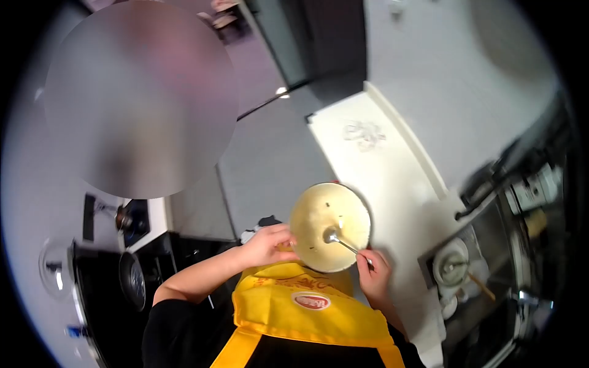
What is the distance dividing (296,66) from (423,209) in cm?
163.8

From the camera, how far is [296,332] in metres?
0.19

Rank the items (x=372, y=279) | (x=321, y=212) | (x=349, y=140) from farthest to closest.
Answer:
(x=349, y=140) → (x=321, y=212) → (x=372, y=279)

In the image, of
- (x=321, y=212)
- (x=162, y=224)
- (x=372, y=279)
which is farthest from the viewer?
(x=162, y=224)

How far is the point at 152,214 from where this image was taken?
0.87 meters

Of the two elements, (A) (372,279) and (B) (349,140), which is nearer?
(A) (372,279)

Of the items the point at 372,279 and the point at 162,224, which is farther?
the point at 162,224

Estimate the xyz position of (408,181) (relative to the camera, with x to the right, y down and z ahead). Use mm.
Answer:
(341, -23, 474)

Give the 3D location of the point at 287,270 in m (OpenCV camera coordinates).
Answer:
(-0.006, 0.179, 0.390)

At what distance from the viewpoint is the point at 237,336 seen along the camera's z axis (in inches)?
6.25

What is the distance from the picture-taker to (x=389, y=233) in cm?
47.0

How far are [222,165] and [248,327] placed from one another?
65.89 inches

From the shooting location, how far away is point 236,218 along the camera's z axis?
1.59 m

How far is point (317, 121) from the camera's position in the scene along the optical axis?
2.038 feet

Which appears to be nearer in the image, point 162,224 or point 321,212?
point 321,212

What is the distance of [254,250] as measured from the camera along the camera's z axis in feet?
1.16

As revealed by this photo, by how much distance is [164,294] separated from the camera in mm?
278

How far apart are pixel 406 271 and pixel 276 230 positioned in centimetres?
38.2

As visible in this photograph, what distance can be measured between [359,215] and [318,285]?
200 mm

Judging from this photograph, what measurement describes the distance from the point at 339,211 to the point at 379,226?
4.94 inches

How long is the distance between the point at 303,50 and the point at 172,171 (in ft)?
4.36

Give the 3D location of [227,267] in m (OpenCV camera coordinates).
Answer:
(-0.130, 0.161, 0.351)

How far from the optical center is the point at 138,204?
0.86 metres
